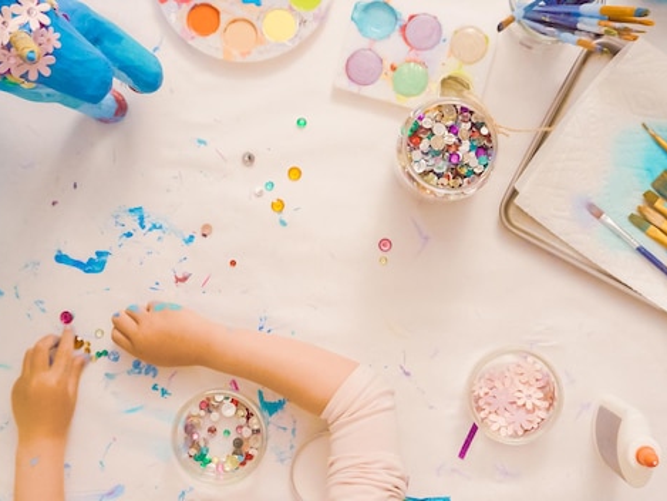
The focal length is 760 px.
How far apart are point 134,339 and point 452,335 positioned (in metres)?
0.32

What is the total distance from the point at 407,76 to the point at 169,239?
0.29 meters

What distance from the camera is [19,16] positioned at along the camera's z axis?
581 mm

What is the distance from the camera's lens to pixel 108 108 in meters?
0.74

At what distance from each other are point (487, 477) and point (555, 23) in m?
0.44

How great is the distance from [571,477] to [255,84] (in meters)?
0.51

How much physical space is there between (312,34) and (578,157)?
0.96 ft

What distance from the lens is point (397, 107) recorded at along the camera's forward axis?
0.78 m

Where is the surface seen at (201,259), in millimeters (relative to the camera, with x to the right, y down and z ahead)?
(-135, 9, 784)

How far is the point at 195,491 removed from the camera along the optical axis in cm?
77

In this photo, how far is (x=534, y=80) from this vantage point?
770mm

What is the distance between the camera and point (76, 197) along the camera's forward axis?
790 millimetres

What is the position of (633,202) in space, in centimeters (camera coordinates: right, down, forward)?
(30, -5, 75)

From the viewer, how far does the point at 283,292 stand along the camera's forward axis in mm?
782

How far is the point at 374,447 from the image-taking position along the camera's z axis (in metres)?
0.71

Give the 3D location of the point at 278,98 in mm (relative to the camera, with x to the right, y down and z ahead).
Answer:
(-57, -156, 786)

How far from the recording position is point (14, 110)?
79cm

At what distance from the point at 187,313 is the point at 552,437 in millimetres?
391
